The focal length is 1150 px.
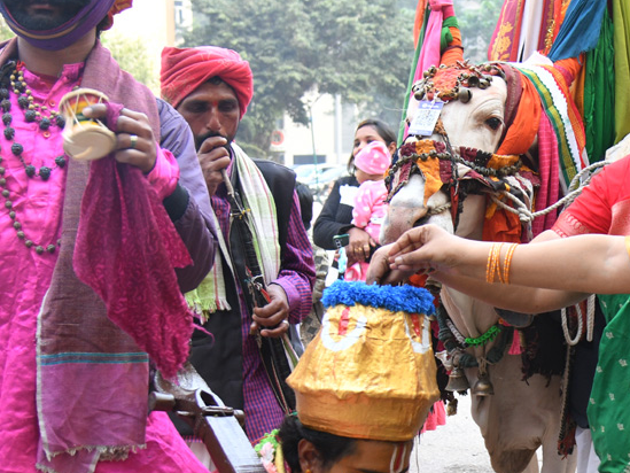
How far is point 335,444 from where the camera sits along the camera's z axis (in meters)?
2.35

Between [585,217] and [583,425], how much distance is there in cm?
108

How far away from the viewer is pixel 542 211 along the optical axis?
342 centimetres

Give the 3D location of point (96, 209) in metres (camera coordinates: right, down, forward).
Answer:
(-0.50, -0.06, 2.72)

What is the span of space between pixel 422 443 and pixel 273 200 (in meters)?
4.28

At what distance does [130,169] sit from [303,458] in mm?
785

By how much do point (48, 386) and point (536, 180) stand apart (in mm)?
1756

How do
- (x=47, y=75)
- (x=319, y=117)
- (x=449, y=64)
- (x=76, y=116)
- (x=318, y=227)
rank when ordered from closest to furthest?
(x=76, y=116) < (x=47, y=75) < (x=449, y=64) < (x=318, y=227) < (x=319, y=117)

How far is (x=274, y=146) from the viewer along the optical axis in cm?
5082

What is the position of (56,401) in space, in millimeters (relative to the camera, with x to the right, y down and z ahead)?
(-608, 393, 2782)

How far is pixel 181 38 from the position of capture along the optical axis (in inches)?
1696

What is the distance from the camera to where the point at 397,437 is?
7.59ft

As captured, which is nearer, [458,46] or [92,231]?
[92,231]

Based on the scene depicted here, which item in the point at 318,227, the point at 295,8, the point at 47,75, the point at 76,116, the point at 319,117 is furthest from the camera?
the point at 319,117

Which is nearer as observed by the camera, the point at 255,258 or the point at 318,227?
the point at 255,258

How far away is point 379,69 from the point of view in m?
41.0

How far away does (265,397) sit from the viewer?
158 inches

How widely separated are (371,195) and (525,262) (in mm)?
5923

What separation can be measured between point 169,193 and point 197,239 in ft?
0.62

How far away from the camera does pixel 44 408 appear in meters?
2.78

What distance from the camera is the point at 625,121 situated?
4173 millimetres

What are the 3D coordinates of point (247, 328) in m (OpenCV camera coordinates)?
(-0.23, 0.32, 3.99)

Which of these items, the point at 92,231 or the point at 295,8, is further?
the point at 295,8
